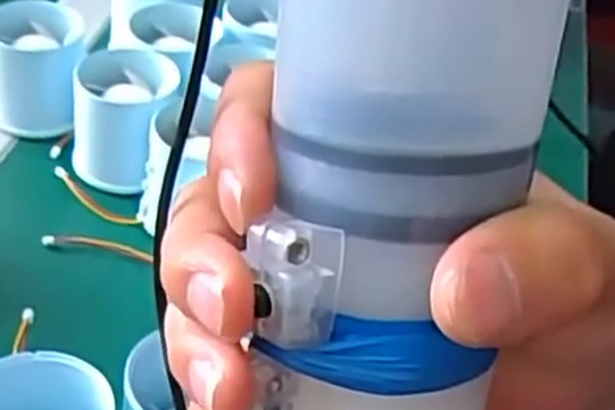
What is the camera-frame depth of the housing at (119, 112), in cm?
45.4
